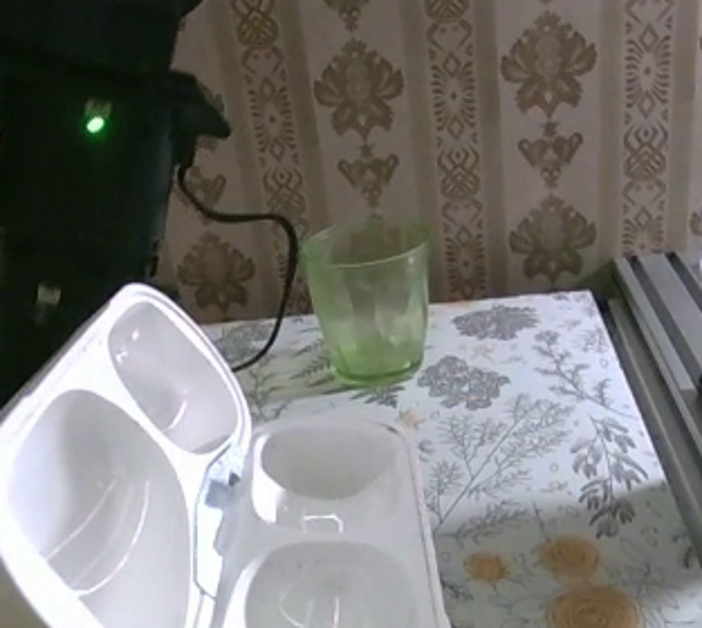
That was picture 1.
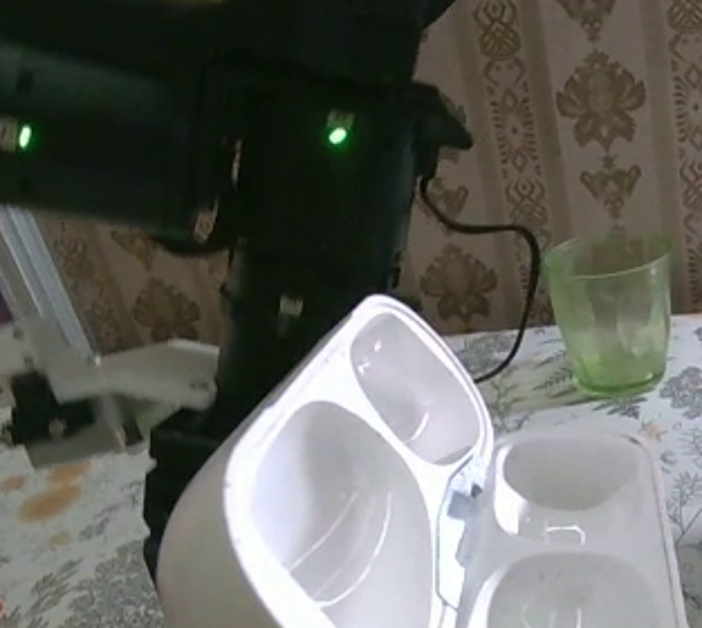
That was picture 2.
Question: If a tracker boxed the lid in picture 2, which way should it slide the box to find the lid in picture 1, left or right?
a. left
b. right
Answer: a

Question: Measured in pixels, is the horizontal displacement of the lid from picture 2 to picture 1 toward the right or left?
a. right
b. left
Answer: b

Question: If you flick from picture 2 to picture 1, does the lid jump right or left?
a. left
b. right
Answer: a

